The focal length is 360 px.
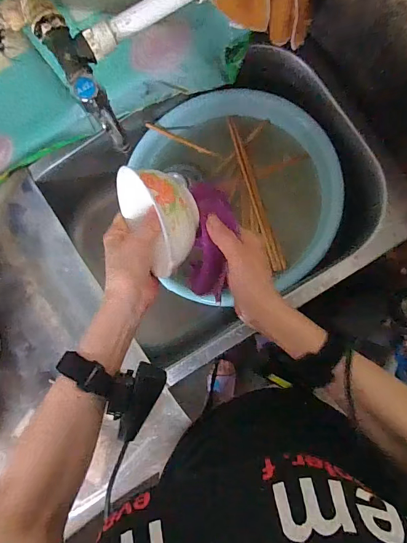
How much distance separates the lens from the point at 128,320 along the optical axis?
368 millimetres

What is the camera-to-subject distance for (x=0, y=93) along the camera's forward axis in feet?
1.410

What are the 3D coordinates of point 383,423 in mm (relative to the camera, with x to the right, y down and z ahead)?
(164, 138, 329)

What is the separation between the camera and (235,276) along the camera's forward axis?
35.3 cm

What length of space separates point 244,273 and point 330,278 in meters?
0.207

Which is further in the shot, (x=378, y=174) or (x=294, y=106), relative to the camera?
(x=294, y=106)

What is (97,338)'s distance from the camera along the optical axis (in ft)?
1.151

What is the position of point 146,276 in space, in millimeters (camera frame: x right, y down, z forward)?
(-60, 5, 382)

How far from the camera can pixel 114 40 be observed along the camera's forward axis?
34.6cm

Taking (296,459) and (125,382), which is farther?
(125,382)

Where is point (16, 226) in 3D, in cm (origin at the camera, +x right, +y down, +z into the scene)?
(-28.3, -6.8, 54.6)

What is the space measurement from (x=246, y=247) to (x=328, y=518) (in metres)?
0.222

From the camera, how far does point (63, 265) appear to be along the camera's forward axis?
0.539 meters

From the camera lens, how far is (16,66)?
1.344 feet

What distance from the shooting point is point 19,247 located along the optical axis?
1.787 ft

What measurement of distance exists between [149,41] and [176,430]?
0.535m

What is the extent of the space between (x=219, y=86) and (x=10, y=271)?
0.425 metres

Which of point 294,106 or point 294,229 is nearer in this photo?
point 294,106

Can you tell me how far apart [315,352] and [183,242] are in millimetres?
162

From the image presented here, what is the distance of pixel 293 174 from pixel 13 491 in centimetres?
55.1

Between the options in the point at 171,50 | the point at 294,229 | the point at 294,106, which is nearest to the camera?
the point at 171,50

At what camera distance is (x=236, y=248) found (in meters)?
0.352

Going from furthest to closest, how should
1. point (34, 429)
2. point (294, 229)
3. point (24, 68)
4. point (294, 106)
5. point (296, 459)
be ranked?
point (294, 229) → point (294, 106) → point (24, 68) → point (34, 429) → point (296, 459)
